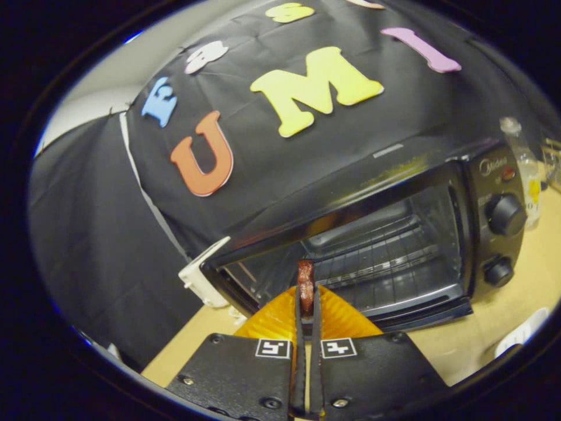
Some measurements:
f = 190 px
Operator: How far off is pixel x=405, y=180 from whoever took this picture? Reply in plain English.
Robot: Approximately 4.3 inches.
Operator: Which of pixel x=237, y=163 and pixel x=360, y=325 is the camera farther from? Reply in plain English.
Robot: Pixel x=237, y=163 is the more distant one.
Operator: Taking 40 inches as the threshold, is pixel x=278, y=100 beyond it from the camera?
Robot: No
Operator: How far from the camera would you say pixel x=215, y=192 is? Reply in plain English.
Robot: It's roughly 25.2 inches from the lens.
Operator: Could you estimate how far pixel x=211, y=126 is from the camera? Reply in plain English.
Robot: It's roughly 22.4 inches from the lens.
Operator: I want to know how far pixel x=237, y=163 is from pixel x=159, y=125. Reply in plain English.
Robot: Approximately 18.1 inches.
